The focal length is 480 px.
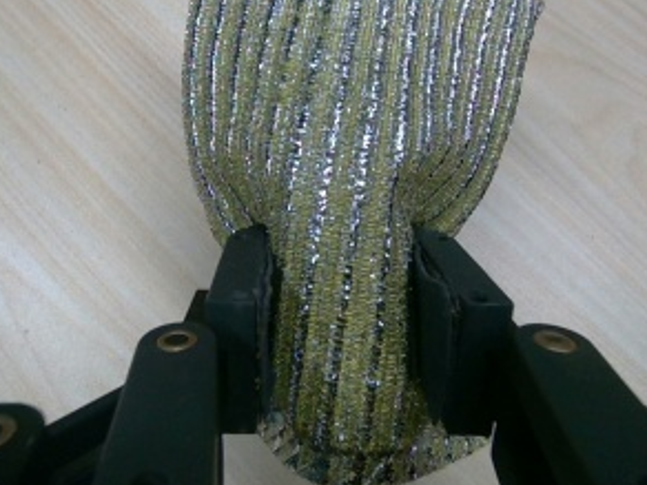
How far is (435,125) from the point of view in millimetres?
96

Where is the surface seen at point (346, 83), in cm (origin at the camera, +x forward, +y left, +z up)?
(9.2, -0.4, 3.0)

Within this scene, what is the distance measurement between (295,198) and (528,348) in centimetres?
4.6

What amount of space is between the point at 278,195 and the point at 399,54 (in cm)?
3.6

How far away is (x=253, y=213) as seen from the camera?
0.10m

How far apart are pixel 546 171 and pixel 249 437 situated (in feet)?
0.44

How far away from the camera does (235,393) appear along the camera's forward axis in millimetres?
78

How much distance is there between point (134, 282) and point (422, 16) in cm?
11.4

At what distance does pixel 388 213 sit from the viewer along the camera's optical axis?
90mm

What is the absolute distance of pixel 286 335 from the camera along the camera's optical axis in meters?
0.09

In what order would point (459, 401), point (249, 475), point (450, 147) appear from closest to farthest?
point (459, 401) < point (450, 147) < point (249, 475)

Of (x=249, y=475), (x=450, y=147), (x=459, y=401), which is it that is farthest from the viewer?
(x=249, y=475)

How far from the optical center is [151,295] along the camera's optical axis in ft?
0.50

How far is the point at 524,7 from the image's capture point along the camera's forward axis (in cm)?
10.5

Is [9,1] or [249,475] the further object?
[9,1]

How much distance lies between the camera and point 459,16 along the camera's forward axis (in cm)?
9.7

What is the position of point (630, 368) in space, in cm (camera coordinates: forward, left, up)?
(15.8, -9.6, -4.0)

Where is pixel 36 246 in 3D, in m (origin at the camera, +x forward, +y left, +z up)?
(0.152, 0.094, -0.001)

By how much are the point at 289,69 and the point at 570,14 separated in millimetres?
151

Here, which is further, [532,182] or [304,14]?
[532,182]

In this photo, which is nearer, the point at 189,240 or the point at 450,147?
the point at 450,147

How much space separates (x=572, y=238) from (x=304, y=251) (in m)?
0.12

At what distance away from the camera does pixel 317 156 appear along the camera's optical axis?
0.09 metres
